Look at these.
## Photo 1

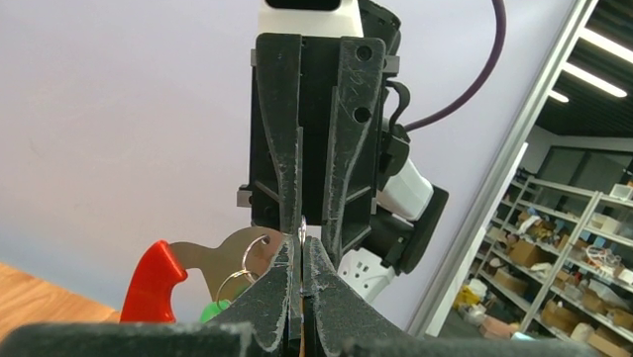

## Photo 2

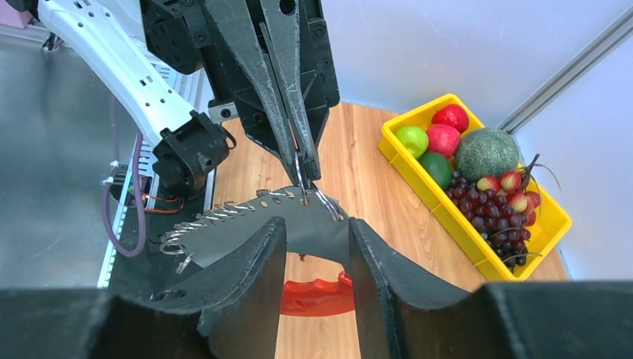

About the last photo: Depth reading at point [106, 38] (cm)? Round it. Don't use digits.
Forty-three centimetres
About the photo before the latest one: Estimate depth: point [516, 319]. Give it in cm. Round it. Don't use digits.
Four hundred eighty-six centimetres
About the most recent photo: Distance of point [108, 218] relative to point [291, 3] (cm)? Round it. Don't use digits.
Forty-six centimetres
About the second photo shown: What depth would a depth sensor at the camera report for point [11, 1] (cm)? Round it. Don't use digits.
Forty-one centimetres
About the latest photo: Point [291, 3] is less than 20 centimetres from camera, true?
Yes
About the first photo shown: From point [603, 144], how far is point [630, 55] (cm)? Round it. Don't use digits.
Two hundred thirteen centimetres
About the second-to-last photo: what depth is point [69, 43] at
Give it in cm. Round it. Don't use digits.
Seventy-eight centimetres
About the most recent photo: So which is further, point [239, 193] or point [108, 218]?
Point [239, 193]
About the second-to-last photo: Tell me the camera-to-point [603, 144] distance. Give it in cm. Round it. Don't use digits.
Five hundred thirty-three centimetres
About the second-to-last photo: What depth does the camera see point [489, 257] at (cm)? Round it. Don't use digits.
Five hundred ninety-one centimetres
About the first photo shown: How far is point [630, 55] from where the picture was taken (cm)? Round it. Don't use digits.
Three hundred fifty-four centimetres
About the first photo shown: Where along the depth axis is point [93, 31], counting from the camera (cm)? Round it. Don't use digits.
Seventy-eight centimetres
